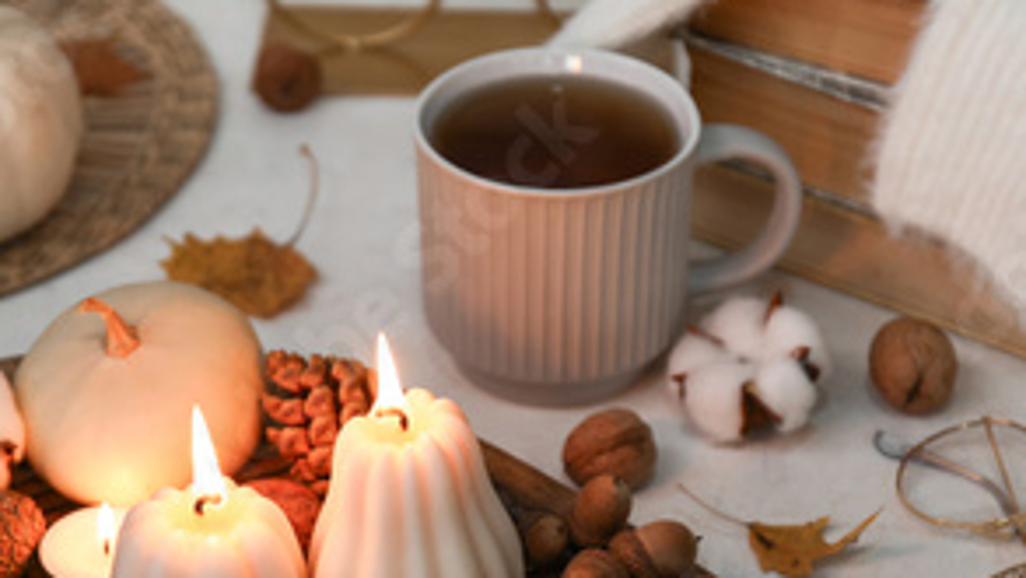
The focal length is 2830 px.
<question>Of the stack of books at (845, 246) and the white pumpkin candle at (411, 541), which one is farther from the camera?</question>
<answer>The stack of books, I'd say.</answer>
